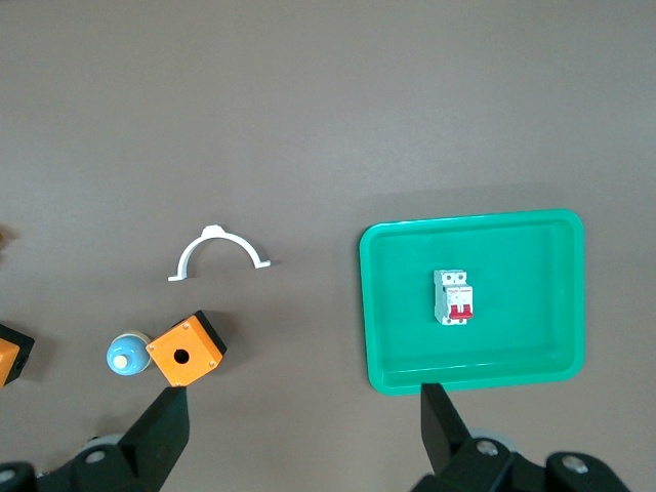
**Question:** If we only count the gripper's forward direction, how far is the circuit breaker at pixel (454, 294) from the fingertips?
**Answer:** Along the gripper's pointing direction, the circuit breaker at pixel (454, 294) lies ahead of the fingertips by 37.3cm.

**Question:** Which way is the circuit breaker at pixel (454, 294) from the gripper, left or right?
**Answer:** Aligning the TCP with the circuit breaker at pixel (454, 294) requires a shift to the right.

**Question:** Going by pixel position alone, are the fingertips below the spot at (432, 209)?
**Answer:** Yes.

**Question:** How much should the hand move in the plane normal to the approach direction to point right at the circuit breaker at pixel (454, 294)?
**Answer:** The sideways and vertical offset from the gripper's axis to the circuit breaker at pixel (454, 294) is 18.4cm right and 4.8cm down.

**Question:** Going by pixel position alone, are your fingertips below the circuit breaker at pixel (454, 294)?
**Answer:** Yes.

